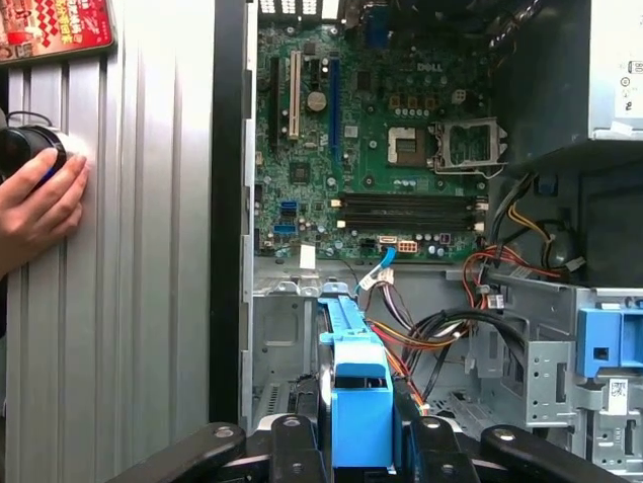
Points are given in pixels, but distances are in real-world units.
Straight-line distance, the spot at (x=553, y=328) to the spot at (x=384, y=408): 23 cm.
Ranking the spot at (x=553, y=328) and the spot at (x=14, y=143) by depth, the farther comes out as the spot at (x=14, y=143).
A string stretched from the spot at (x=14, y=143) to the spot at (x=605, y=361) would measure 53 cm.
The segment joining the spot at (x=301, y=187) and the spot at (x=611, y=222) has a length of 31 cm.
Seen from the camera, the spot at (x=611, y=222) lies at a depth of 39 cm.
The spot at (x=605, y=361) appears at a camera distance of 27 cm.
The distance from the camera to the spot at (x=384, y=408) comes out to 14 cm.
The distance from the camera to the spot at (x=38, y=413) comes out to 42 cm.
